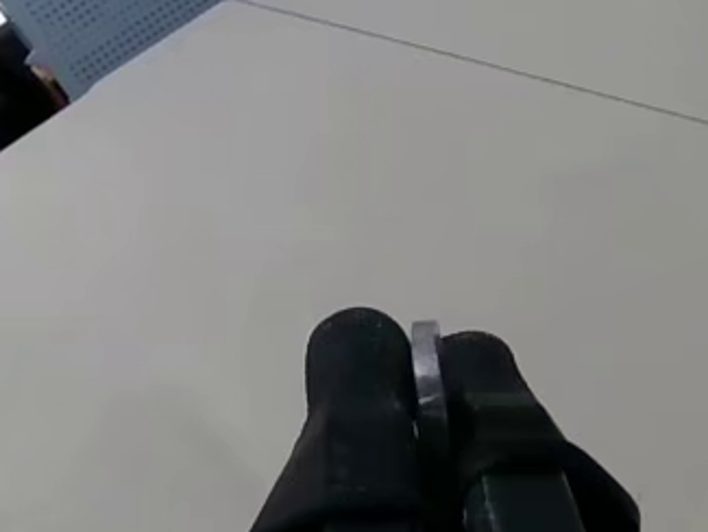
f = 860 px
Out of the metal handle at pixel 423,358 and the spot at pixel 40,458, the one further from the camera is the spot at pixel 40,458.
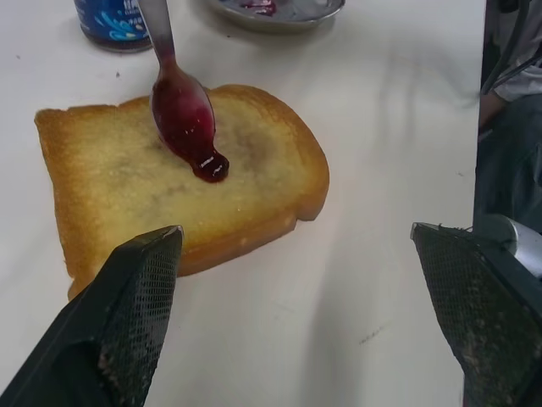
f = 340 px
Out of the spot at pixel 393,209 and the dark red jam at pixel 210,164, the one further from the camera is the spot at pixel 393,209.
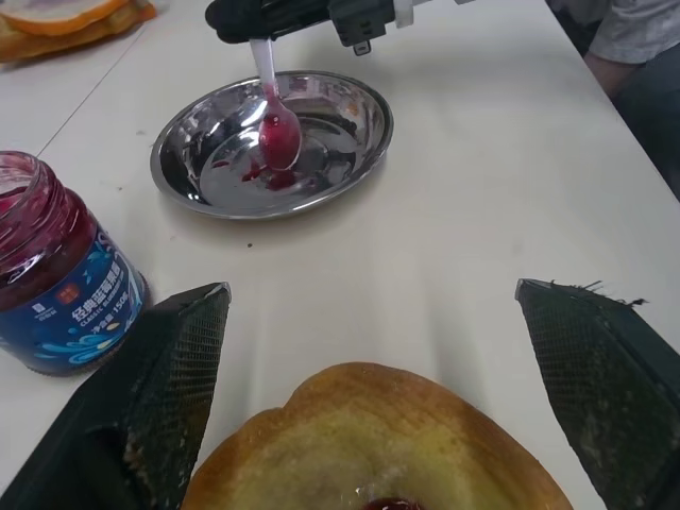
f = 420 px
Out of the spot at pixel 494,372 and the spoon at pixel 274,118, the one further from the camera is the spoon at pixel 274,118.
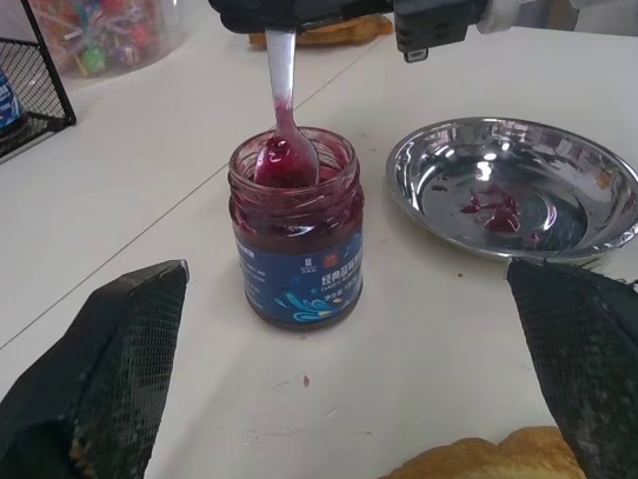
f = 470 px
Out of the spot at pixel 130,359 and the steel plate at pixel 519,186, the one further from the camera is the steel plate at pixel 519,186.
